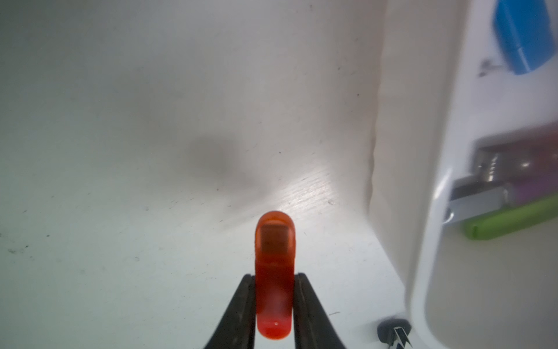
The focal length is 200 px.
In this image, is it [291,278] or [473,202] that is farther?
[473,202]

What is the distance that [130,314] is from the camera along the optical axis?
172 millimetres

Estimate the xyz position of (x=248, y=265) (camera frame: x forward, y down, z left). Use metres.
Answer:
(0.153, 0.068, 0.022)

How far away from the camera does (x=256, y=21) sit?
0.096 meters

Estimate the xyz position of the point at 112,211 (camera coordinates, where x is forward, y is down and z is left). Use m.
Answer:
(0.134, 0.025, 0.114)

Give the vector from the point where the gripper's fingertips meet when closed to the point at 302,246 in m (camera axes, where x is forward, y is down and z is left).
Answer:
(0.051, 0.002, -0.019)

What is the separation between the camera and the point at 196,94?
10.8 centimetres

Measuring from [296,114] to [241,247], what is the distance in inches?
3.85

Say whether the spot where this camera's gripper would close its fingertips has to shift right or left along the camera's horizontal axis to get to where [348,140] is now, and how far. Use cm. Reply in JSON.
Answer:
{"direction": "right", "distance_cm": 4.2}

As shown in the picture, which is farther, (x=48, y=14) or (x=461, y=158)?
(x=461, y=158)

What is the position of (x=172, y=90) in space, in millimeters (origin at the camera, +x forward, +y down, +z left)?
(107, -42, 58)

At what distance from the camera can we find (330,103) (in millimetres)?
109

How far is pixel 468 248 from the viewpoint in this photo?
5.39 inches

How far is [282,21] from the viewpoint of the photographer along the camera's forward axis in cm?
9.6

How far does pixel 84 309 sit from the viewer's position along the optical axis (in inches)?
6.67

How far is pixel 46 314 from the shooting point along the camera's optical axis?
171 mm

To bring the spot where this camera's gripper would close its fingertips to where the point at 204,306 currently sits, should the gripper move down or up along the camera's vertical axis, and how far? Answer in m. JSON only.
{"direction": "down", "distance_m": 0.058}

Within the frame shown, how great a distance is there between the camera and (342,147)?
0.389 ft

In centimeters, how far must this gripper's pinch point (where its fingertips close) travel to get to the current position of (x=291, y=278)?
1.3

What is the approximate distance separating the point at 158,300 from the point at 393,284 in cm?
19.9

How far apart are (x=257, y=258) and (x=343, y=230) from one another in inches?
3.13

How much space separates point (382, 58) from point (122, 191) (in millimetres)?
173

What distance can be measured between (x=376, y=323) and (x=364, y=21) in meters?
0.223

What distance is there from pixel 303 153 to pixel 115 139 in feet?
0.373

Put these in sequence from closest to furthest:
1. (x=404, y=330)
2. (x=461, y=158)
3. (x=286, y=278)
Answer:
(x=286, y=278) → (x=461, y=158) → (x=404, y=330)

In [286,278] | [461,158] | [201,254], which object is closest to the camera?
[286,278]

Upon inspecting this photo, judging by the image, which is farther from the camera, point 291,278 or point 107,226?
point 107,226
